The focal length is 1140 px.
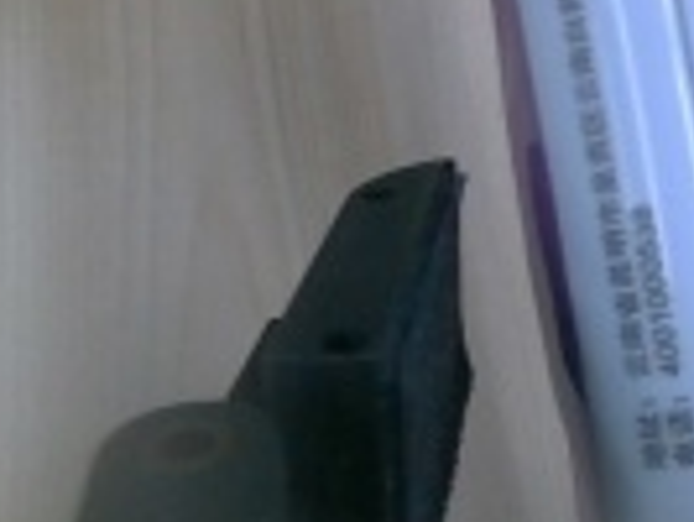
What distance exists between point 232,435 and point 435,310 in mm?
21

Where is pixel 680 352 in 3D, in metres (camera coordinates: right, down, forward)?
(0.028, 0.008, 0.093)

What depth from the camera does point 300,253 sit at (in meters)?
0.224

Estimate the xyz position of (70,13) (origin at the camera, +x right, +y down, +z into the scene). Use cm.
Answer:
(-5.7, -5.3, 25.2)

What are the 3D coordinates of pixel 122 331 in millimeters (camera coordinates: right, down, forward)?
(-40, 13, 226)

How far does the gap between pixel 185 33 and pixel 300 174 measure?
0.138 feet

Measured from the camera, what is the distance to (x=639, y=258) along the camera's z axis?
0.308 feet

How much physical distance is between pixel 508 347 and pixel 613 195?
11.8 cm

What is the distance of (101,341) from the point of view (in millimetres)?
226

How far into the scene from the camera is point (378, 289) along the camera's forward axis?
0.082 metres

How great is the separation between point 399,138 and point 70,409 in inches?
3.10

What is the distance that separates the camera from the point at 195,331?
0.223 meters

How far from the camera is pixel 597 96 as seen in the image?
0.310ft

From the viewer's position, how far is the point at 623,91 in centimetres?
9.3

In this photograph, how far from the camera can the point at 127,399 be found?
8.71 inches

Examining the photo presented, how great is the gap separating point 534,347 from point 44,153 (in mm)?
106

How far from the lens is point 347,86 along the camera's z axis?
234 millimetres
